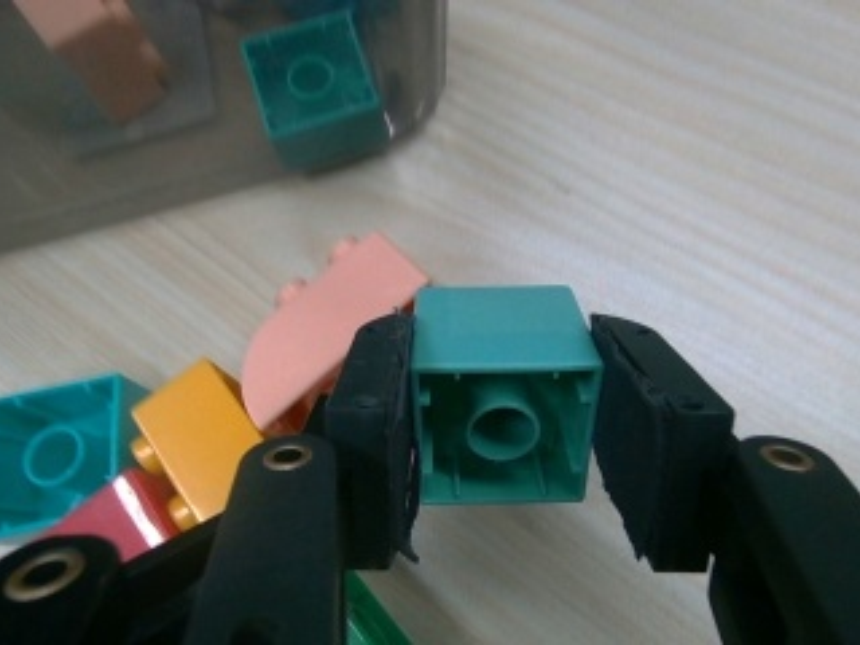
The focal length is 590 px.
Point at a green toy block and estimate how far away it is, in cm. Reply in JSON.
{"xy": [315, 87], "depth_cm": 15.1}
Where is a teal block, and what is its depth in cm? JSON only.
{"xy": [503, 356], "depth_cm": 9.0}
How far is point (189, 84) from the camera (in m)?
0.19
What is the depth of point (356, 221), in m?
0.17
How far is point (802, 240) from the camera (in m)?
0.16
